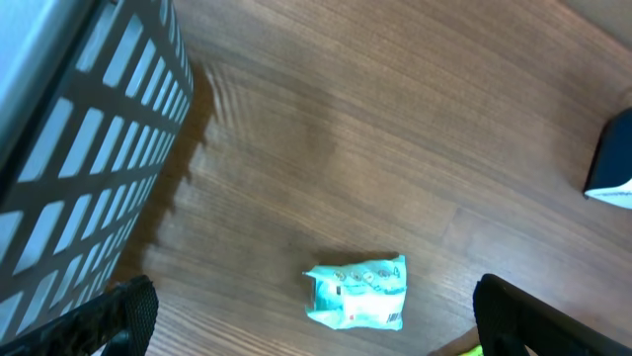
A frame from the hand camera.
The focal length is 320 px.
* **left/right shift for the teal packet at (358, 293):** 41 mm to the right
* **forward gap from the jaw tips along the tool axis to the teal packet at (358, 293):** 162 mm
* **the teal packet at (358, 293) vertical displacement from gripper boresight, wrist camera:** 166 mm down
